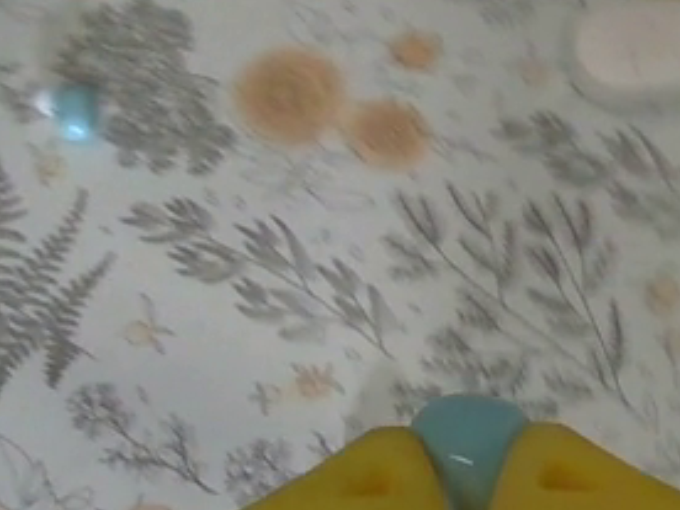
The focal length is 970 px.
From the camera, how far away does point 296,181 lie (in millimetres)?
368

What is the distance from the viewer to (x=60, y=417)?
0.348m

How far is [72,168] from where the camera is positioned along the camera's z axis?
37.3 cm

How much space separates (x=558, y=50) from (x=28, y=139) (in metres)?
0.210

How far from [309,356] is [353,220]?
52mm

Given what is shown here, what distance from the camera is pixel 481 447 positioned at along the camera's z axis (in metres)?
0.089

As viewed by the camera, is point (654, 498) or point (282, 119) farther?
point (282, 119)

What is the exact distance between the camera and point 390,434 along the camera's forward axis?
0.304ft

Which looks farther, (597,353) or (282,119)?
(282,119)

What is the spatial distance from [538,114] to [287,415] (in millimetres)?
148

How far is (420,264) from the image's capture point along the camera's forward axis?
357 mm

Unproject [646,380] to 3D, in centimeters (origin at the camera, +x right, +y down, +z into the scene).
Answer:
(11.0, 4.5, 34.2)

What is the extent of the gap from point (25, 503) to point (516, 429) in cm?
28.2

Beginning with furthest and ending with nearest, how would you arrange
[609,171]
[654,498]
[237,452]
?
[609,171]
[237,452]
[654,498]

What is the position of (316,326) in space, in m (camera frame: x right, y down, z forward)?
(-0.007, 0.025, 0.353)

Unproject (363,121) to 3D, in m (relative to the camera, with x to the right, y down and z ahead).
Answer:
(0.009, -0.052, 0.374)

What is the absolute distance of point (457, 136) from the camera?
0.371 meters

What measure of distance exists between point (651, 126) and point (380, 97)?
0.356ft

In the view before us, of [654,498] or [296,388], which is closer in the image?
[654,498]

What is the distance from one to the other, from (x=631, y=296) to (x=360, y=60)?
0.459 feet

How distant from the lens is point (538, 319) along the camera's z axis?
0.350 metres

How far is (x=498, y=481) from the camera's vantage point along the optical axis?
0.083 meters

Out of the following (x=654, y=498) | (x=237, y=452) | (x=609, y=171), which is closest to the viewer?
(x=654, y=498)
